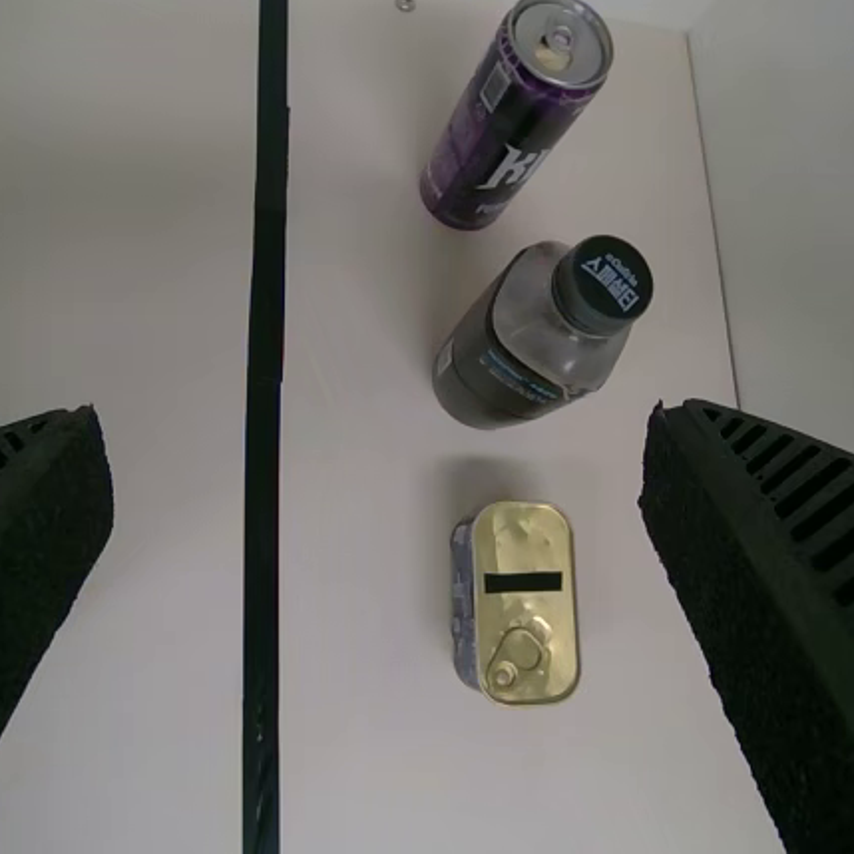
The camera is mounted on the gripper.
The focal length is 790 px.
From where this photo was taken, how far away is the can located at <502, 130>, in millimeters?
Maybe 398 mm.
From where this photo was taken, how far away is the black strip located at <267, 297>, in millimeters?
Maybe 452 mm.
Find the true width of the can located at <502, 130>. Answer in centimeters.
Just about 5 cm.
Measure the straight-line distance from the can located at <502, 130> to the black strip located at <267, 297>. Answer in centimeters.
About 16 cm.
